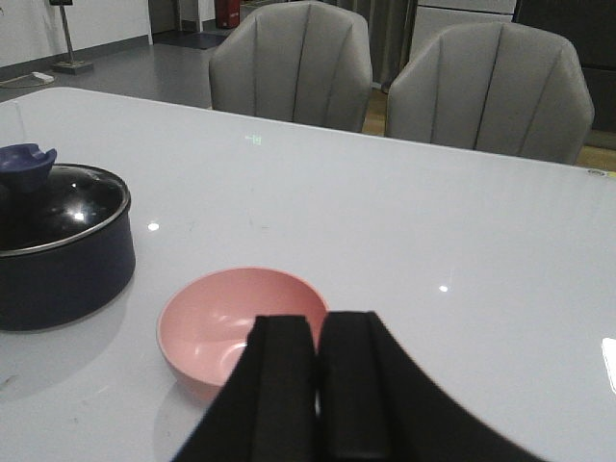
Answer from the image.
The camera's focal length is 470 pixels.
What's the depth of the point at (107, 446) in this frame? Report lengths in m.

about 0.336 m

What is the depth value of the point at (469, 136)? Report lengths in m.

about 1.298 m

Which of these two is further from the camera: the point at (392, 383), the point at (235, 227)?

the point at (235, 227)

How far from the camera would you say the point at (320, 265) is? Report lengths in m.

about 0.537 m

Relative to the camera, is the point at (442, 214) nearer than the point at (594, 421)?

no

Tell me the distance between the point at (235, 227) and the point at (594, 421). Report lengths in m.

about 0.414 m

